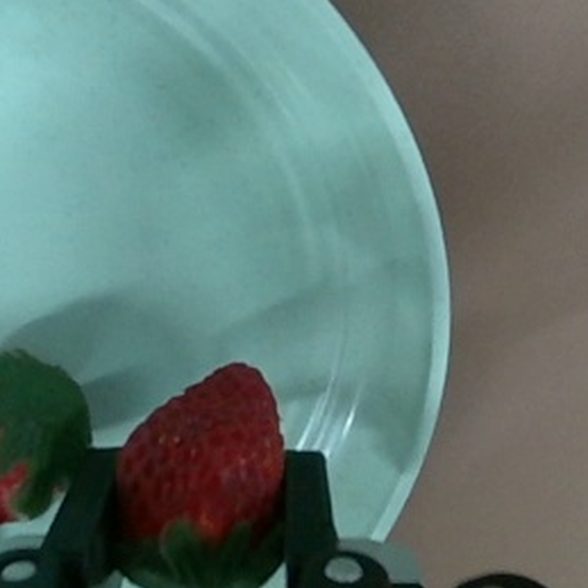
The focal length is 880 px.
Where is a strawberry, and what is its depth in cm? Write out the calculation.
Pixel: (200, 466)
Opposite edges: (116, 488), (280, 488)
Apparent span = 280 - 116 = 164 px
Physical span ~ 2.6 cm
Distance from the camera = focal length * physical span / apparent span = 880 * 2.6 / 164 = 14.0 cm
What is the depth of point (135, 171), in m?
0.163
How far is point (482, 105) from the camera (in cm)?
17.6
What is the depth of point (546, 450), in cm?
21.0
